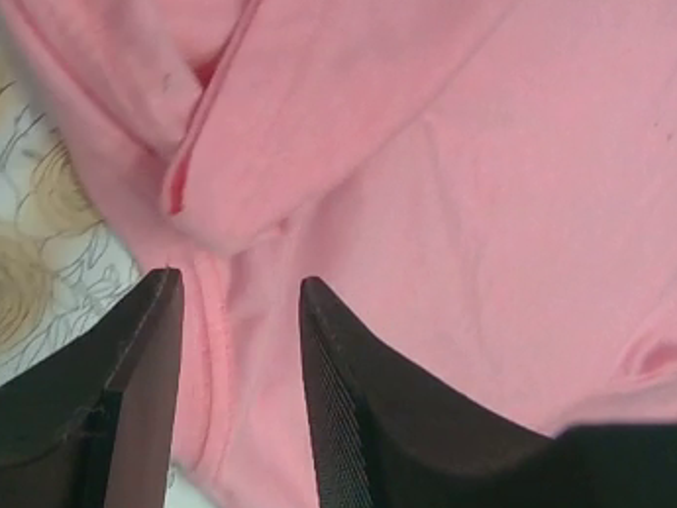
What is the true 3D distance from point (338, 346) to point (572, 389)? 0.295 meters
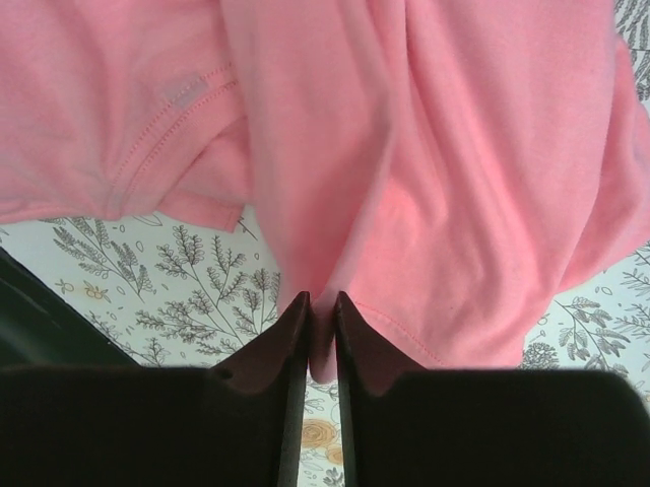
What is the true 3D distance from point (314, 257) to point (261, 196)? 0.033 meters
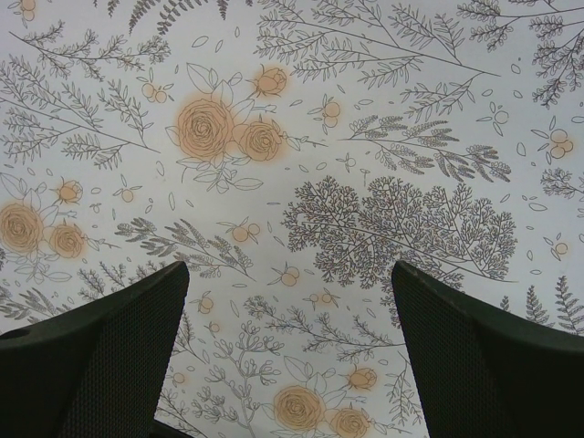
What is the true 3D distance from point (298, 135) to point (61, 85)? 0.177 meters
